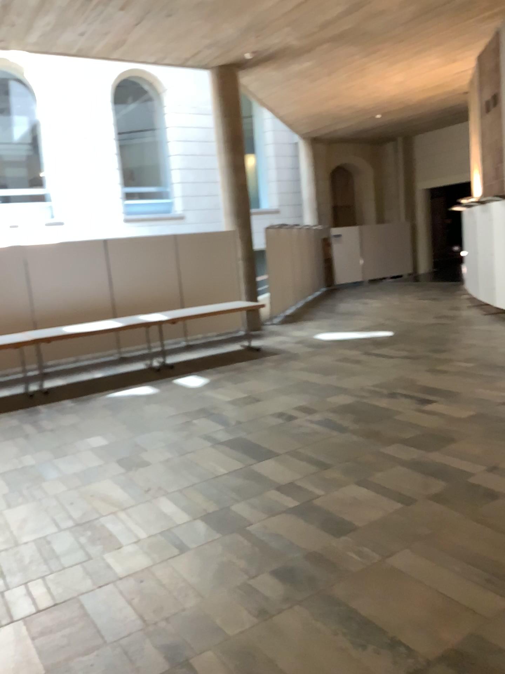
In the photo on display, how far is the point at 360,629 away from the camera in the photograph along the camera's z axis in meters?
2.28

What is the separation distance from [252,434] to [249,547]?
6.16 feet

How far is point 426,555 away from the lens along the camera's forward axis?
2.76 meters

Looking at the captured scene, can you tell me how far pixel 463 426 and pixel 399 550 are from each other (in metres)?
1.93

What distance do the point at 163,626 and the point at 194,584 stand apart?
0.99 ft

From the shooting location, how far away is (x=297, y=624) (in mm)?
2352

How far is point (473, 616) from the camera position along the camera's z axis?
7.53ft

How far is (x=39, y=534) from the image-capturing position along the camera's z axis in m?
3.38

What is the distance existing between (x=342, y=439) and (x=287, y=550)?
5.49 feet

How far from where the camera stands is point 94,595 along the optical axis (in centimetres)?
271

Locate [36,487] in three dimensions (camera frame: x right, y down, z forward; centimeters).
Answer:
(-155, 114, 408)

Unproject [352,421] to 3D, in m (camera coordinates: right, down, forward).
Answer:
(0.88, 0.79, 4.89)

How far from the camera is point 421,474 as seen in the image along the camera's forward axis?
3697 millimetres

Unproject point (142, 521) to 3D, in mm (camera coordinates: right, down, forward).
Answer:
(-659, 1155, 3410)

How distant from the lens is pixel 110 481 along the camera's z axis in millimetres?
4062

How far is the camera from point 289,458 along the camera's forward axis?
421cm
